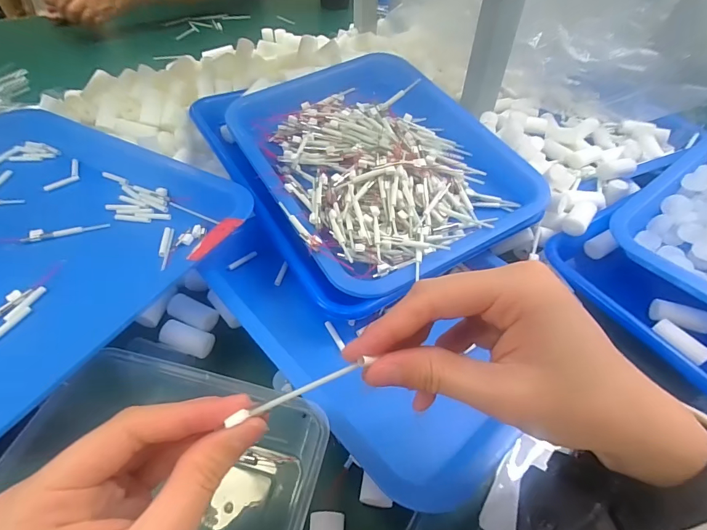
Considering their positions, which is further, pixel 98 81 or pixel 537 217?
pixel 98 81

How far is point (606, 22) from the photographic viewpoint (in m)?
0.514

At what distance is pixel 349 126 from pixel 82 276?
26.4cm

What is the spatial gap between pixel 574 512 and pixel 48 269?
365mm

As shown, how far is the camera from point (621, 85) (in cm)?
51.2

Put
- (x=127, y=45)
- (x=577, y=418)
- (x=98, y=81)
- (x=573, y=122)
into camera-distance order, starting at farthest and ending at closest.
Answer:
(x=127, y=45)
(x=573, y=122)
(x=98, y=81)
(x=577, y=418)

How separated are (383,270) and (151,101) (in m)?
0.350

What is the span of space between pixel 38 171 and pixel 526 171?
47.2 centimetres

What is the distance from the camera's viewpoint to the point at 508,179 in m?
0.377

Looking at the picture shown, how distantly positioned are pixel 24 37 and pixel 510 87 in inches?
35.63

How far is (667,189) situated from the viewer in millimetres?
376

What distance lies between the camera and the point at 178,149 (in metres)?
0.434

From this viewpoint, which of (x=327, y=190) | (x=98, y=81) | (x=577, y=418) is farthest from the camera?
(x=98, y=81)

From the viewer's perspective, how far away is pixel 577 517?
0.159m

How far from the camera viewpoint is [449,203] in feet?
1.178

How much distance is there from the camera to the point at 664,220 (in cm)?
36.8

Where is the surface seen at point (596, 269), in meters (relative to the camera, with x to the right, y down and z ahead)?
(0.242, 0.004, 0.392)

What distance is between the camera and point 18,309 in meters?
0.274

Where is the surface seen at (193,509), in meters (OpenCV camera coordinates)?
(-0.057, 0.088, 0.141)

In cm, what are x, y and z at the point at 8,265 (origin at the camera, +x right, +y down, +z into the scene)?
(-26.2, 0.1, 29.9)

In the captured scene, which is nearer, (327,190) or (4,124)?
(327,190)

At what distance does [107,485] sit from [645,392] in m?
0.210
